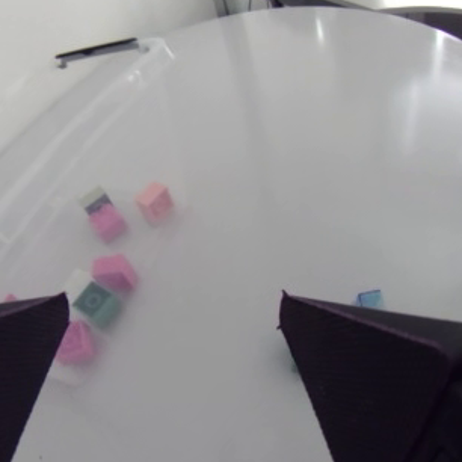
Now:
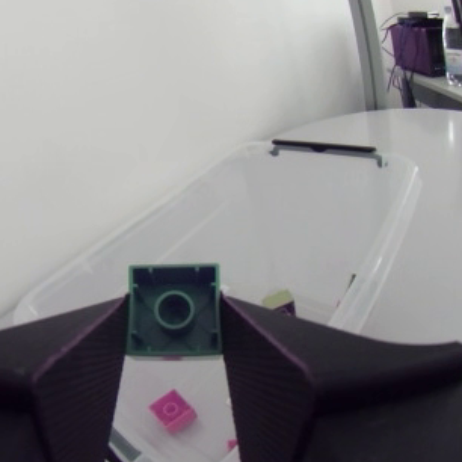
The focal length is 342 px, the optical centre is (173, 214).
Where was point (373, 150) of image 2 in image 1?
[133, 40]
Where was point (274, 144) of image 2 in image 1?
[58, 58]
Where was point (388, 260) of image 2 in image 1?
[99, 126]
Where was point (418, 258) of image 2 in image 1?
[241, 139]
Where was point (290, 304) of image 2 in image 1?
[103, 198]
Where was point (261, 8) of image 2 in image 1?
out of view
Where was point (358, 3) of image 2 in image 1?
out of view
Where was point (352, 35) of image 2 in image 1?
out of view
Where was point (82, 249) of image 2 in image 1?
out of view
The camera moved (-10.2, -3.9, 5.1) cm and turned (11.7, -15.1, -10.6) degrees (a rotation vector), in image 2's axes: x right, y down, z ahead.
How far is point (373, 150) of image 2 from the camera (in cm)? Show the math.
In image 1: (133, 40)
Lens distortion: too large to triangulate
Depth: about 24.9 cm
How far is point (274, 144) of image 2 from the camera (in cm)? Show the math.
In image 1: (58, 58)
Lens distortion: too large to triangulate
Depth: about 31.8 cm
